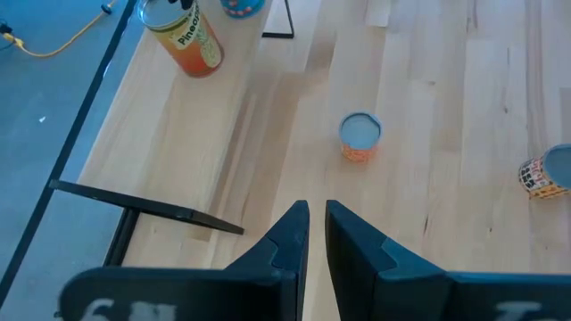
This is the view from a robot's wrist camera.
Placing a thin print of this photo face down on a lightbox and looking down through the paper, which side would the orange patterned tin at pixel 544,175 appear on: right or left?
(1) right (2) left
(2)
Were the orange patterned tin at pixel 544,175 exchanged with an item placed at the very middle of the picture, in which direction, right or left, would the item be carried?
(1) right (2) left
(1)
